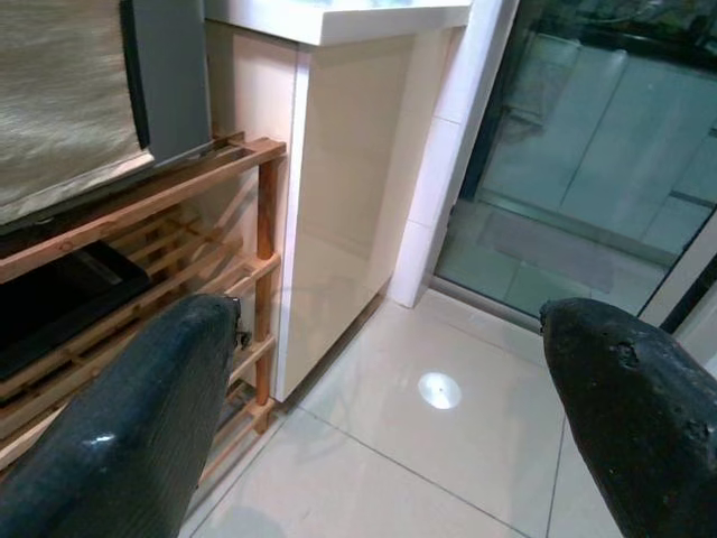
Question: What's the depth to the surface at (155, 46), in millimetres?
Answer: 395

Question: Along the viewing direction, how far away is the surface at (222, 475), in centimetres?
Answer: 85.7

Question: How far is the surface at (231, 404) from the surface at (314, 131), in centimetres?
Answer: 53.8

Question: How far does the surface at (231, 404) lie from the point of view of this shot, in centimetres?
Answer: 85.6

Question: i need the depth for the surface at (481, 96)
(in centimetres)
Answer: 101.6

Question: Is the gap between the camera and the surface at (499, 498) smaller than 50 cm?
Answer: No

